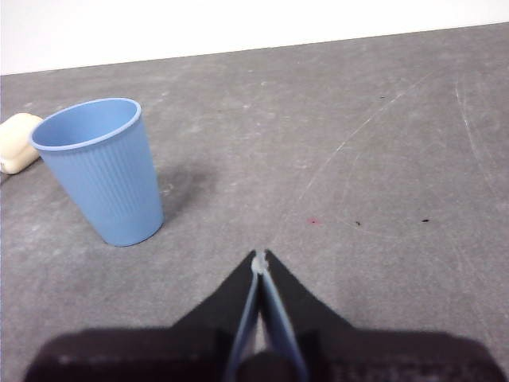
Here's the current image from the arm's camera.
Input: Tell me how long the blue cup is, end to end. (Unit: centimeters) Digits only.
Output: 12.2
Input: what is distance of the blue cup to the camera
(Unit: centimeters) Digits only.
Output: 24.4
